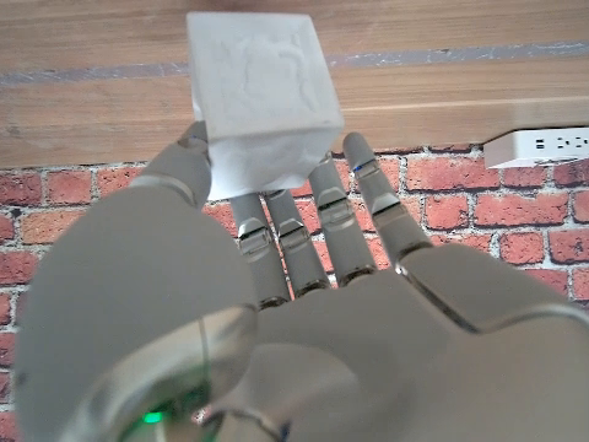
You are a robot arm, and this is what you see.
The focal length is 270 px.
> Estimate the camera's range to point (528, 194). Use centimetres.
The camera is 54.8 cm from point (528, 194).
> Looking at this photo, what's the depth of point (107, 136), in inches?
It's about 14.5 in away.
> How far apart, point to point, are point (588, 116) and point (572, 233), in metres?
Just about 0.231 m.
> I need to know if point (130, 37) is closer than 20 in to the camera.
Yes
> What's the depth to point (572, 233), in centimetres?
It's about 55.2 cm away.
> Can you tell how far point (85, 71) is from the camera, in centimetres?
Roughly 23.3 cm.
